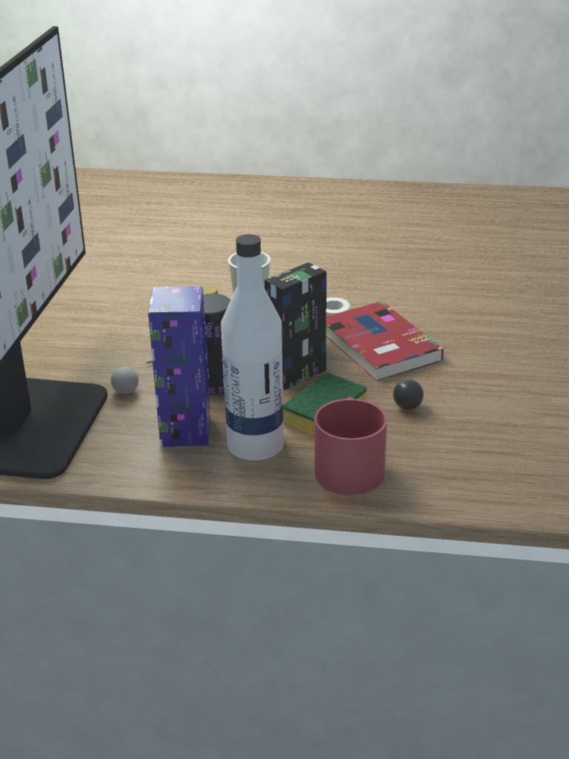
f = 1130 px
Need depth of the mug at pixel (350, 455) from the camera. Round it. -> From the viewpoint of this photo, the mug at pixel (350, 455) is 1.4 m away.
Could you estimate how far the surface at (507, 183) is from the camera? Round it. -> In this image, the depth of the surface at (507, 183) is roughly 2.2 m.
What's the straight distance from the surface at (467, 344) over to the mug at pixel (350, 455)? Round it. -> The straight-line distance between the surface at (467, 344) and the mug at pixel (350, 455) is 0.4 m.
